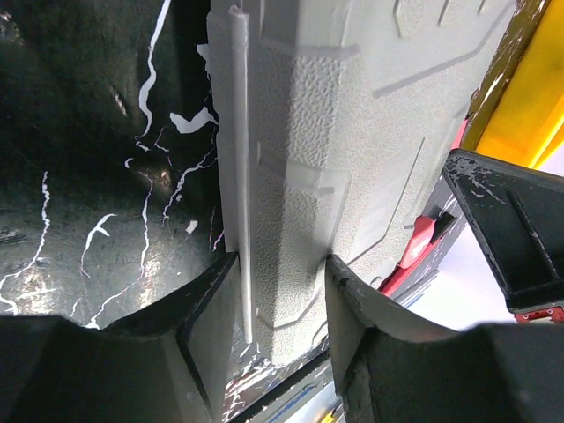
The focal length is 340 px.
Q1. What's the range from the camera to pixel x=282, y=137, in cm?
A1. 9 cm from the camera.

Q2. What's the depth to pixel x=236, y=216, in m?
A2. Estimated at 0.12 m.

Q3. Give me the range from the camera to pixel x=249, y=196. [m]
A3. About 0.11 m.

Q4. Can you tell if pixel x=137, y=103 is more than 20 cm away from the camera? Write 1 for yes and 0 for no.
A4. 0

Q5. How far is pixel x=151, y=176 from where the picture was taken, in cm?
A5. The camera is 12 cm from pixel x=151, y=176.

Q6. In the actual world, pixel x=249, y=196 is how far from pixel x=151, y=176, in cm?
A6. They're about 4 cm apart.

